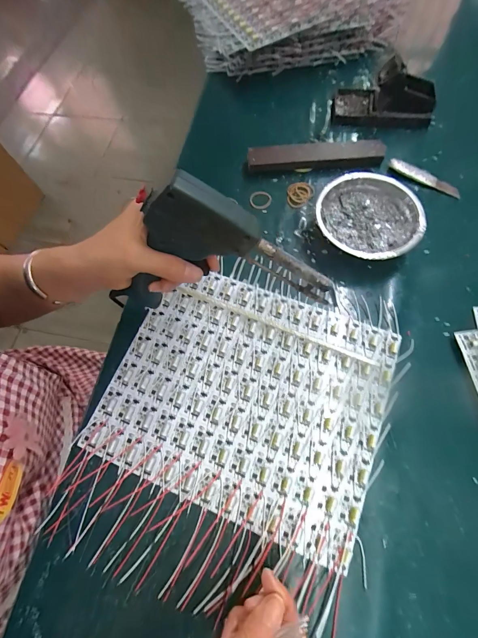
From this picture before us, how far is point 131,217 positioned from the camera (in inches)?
9.40

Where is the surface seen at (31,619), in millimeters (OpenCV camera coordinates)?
(-185, 268, 266)

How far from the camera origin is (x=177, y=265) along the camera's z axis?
9.99 inches

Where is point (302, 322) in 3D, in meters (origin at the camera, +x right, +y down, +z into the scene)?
(0.076, 0.004, 0.356)

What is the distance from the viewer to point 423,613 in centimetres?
25.7

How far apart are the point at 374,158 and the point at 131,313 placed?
1.319 feet

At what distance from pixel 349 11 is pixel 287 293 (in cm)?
46.8

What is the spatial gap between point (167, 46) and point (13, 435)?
91.2 cm

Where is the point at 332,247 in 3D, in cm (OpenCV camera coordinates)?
(12.3, -9.4, 39.4)

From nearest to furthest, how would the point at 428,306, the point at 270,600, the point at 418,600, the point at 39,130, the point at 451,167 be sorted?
the point at 270,600
the point at 418,600
the point at 428,306
the point at 451,167
the point at 39,130

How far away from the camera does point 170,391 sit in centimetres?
33.3

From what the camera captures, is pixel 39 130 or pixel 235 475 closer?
pixel 235 475

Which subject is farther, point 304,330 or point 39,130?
point 39,130

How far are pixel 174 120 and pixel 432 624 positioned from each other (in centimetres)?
134.5

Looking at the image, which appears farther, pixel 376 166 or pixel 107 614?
pixel 376 166

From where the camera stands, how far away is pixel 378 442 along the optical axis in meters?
0.301

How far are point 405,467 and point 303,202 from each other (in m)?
0.349

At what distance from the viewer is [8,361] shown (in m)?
0.251

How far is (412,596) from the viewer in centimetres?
26.2

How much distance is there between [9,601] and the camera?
0.980ft

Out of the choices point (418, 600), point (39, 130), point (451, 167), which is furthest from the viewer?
point (39, 130)

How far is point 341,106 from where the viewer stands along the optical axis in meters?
0.478

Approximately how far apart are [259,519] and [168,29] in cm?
94.1
